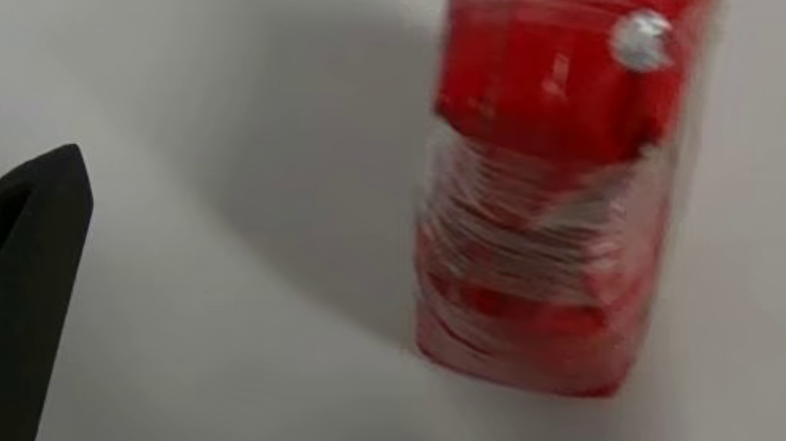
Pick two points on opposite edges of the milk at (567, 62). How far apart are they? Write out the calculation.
Physical size ≈ 2.6 cm
Edge pixels: (442, 35), (691, 90)
Apparent size = √((691 - 442)² + (90 - 35)²) = 255 px
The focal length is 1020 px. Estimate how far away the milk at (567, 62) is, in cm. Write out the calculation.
Distance from the camera = focal length × physical size / apparent size = 1020 × 2.6 / 255 = 10.4 cm
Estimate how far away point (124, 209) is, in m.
0.196
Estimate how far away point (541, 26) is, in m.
0.101
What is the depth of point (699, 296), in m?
0.179
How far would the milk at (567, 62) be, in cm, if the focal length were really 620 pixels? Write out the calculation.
Distance from the camera = focal length × physical size / apparent size = 620 × 2.6 / 255 = 6.3 cm
